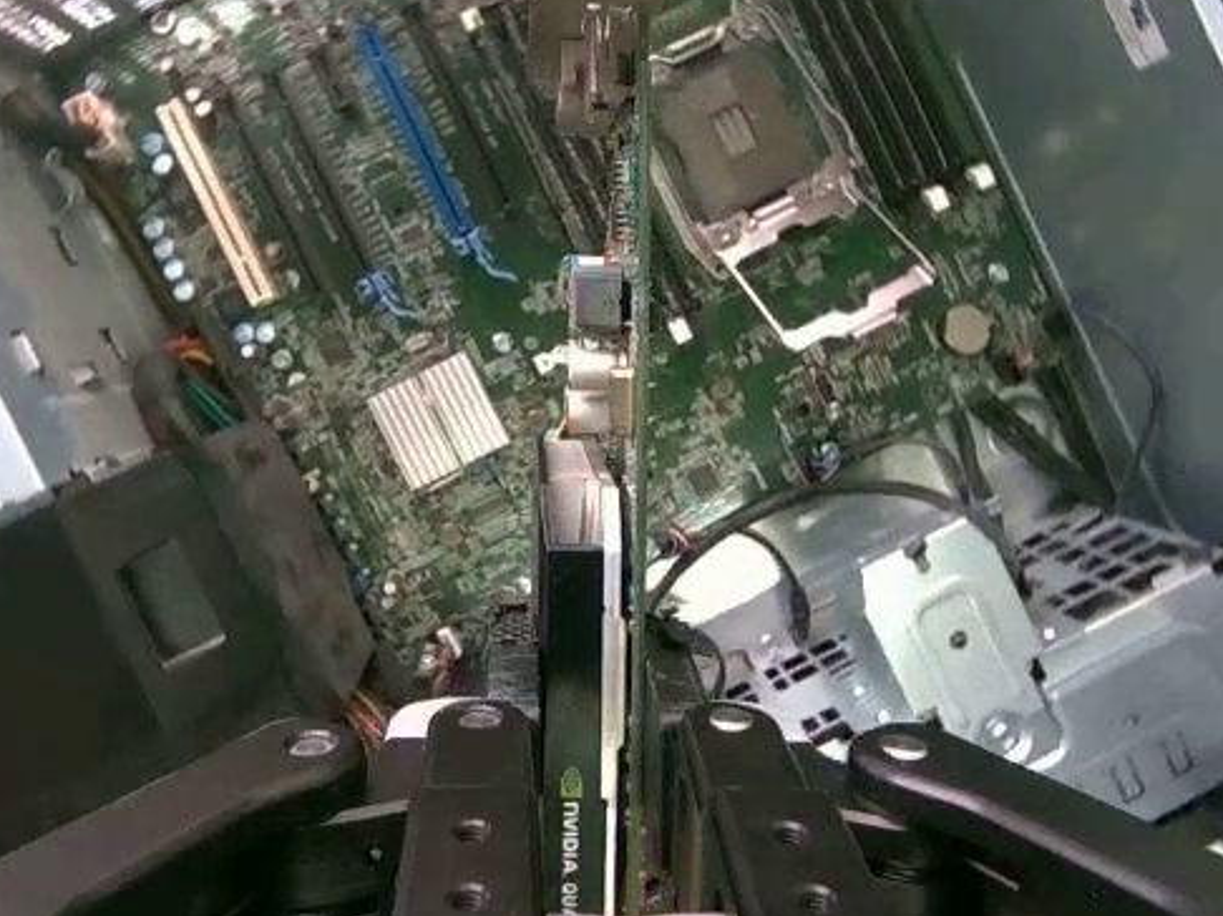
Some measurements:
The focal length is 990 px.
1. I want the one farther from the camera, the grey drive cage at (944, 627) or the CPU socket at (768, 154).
The CPU socket.
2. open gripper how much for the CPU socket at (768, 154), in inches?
Roughly 3.1 in.
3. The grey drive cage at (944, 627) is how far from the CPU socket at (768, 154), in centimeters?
Roughly 18.9 cm.
